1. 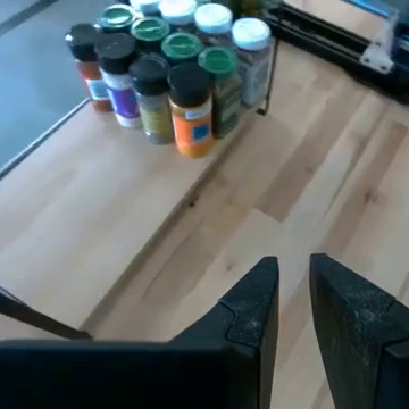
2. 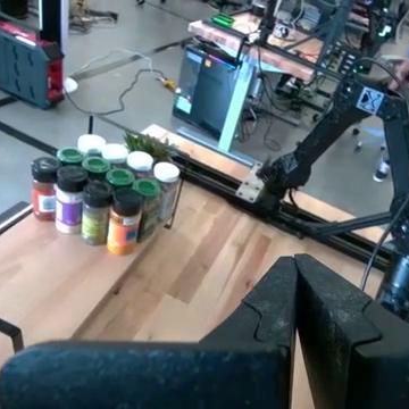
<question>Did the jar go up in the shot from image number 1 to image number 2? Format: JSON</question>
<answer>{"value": "no"}</answer>
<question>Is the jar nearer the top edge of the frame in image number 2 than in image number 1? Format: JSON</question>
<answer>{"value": "no"}</answer>
